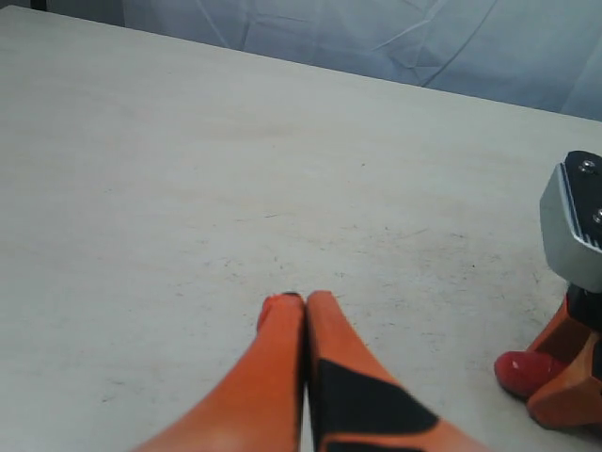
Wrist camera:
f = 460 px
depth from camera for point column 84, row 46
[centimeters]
57.0 cm
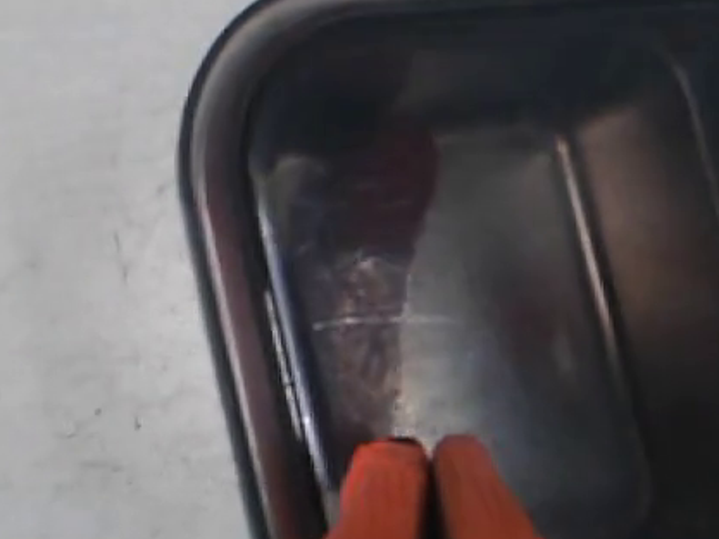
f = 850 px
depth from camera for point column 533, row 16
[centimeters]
18.2 cm
